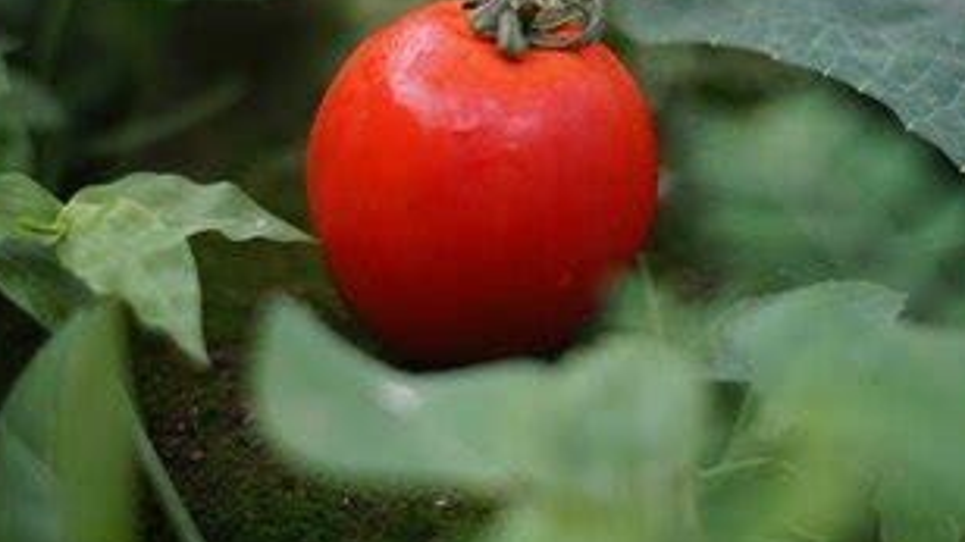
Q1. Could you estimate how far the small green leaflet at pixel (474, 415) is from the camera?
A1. That's 46.4 centimeters.

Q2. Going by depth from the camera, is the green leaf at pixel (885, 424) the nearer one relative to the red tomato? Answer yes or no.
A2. Yes

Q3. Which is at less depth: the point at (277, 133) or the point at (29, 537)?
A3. The point at (29, 537) is nearer the lens.

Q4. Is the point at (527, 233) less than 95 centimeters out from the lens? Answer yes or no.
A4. Yes

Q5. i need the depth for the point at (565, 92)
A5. It's roughly 58.2 centimeters from the lens.

